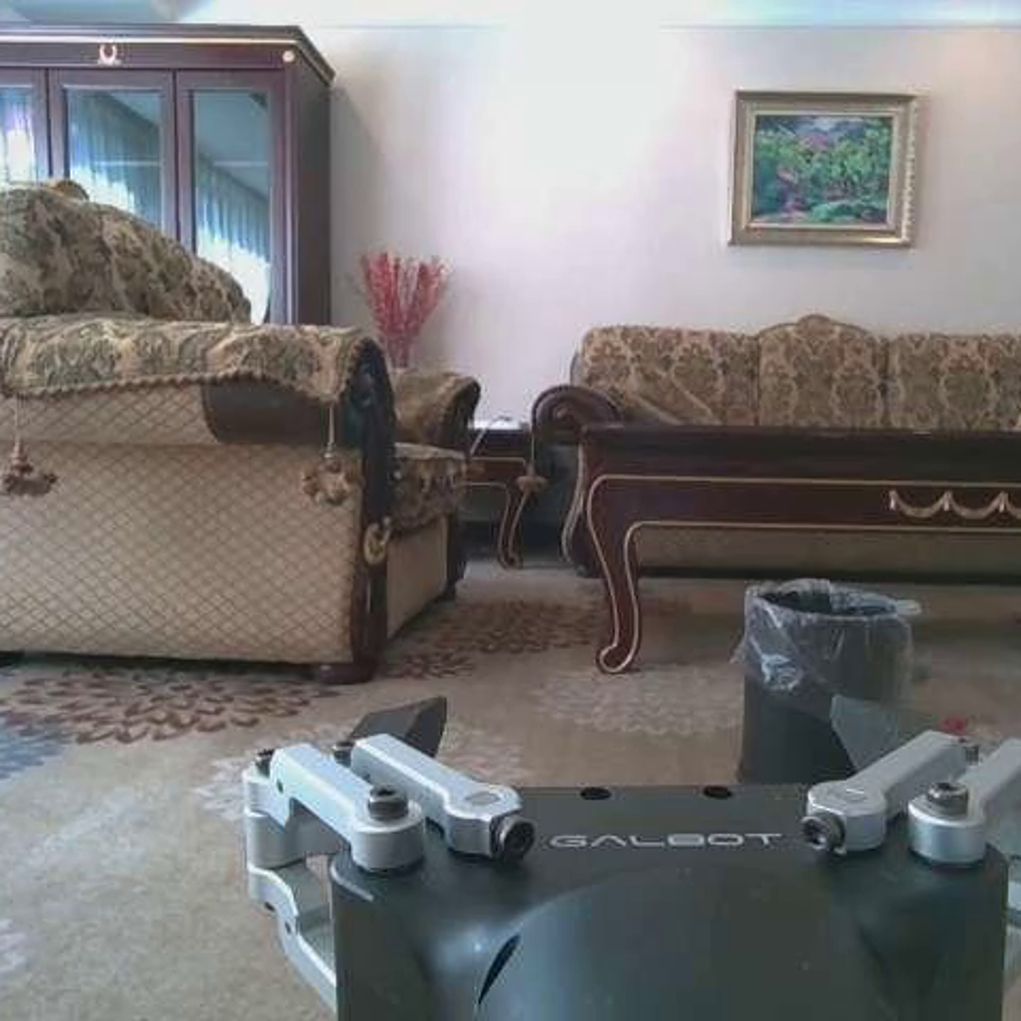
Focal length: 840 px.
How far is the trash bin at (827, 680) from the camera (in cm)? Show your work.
Actual span ~ 21.7 cm
Edge pixels: (745, 680), (909, 680)
Span in pixels = 909 - 745 = 164 px
Distance = focal length * actual span / span in pixels = 840 * 21.7 / 164 = 111.1 cm
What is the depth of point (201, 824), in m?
1.01
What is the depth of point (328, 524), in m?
1.54
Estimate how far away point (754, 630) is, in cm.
111.4
